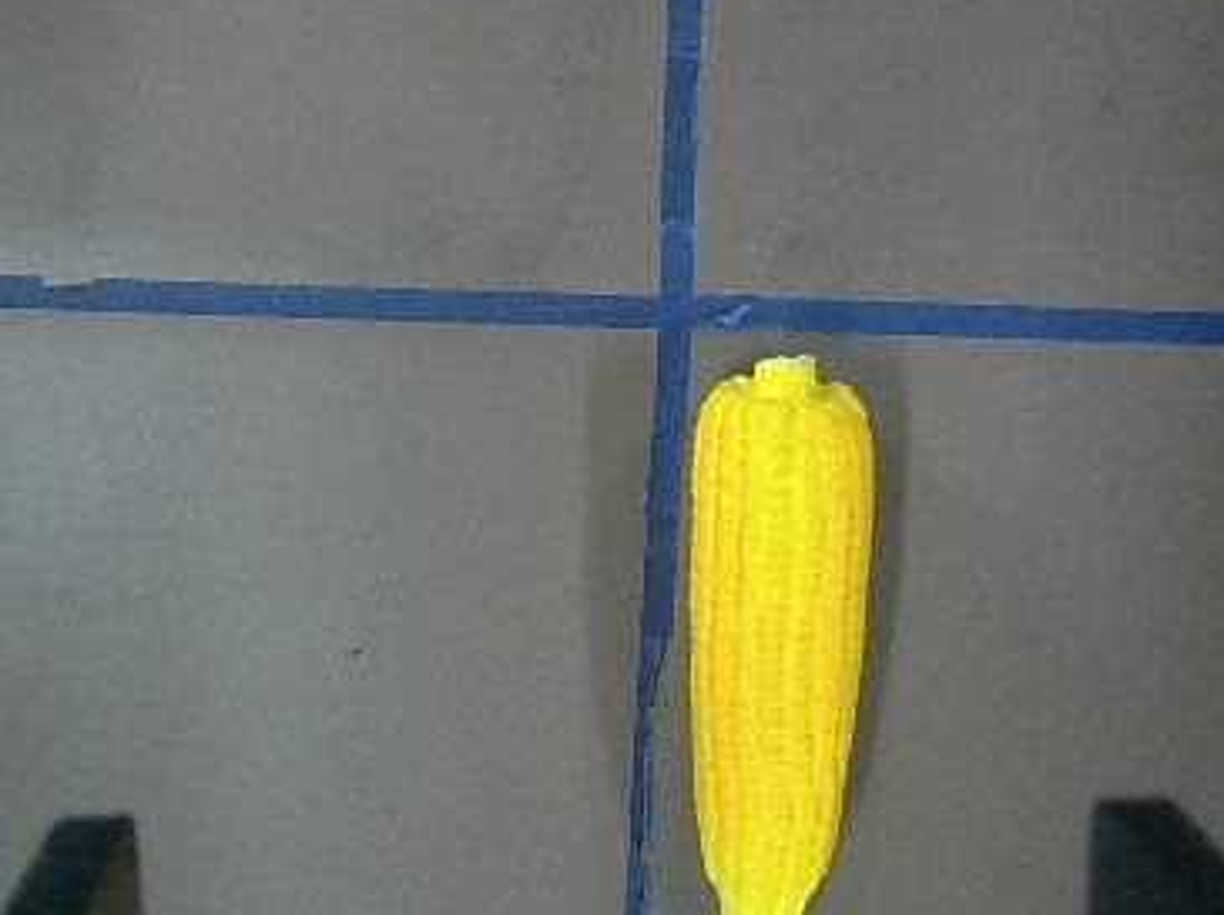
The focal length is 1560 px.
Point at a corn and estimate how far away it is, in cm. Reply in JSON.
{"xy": [786, 437], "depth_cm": 42.3}
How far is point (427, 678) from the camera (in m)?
0.477
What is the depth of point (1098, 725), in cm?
47.6
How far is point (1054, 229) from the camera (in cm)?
45.7
